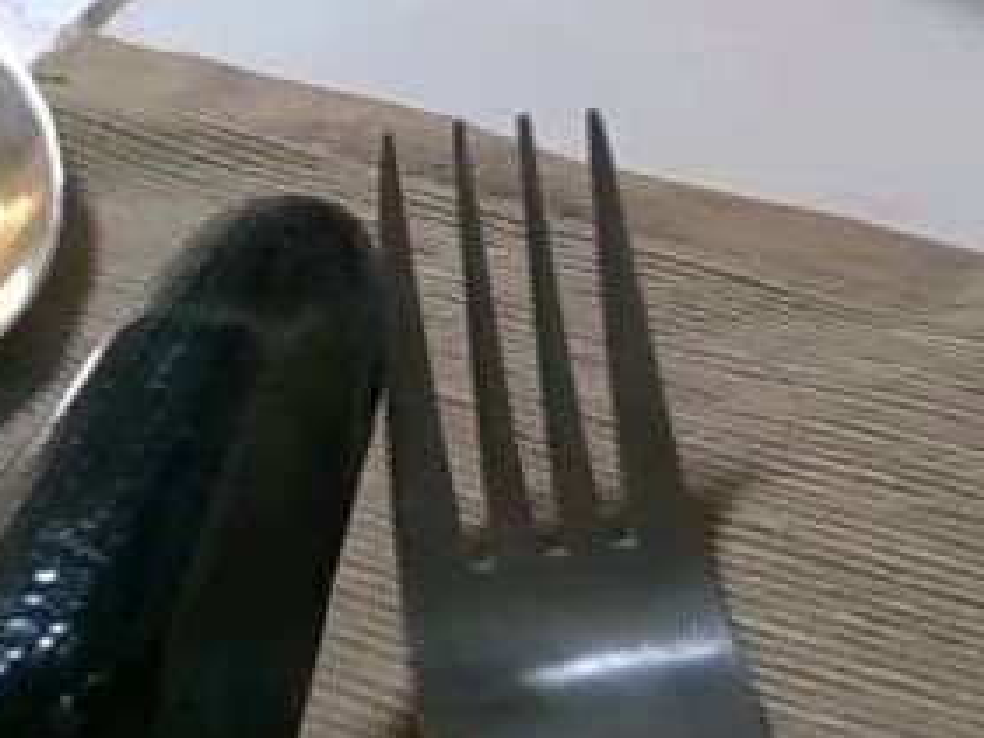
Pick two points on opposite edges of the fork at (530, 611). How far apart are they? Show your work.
True size ≈ 2.6 cm
Opposite edges: (408, 645), (712, 562)
Size in the image = sqrt((712 - 408)^2 + (645 - 562)^2) = 315 px
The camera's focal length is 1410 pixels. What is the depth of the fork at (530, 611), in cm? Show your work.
Distance = focal length * true size / size in the image = 1410 * 2.6 / 315 = 11.6 cm
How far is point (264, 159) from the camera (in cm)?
16.0
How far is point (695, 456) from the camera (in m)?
0.129
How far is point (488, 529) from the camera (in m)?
0.120
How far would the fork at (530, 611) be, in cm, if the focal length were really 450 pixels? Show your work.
Distance = focal length * true size / size in the image = 450 * 2.6 / 315 = 3.7 cm
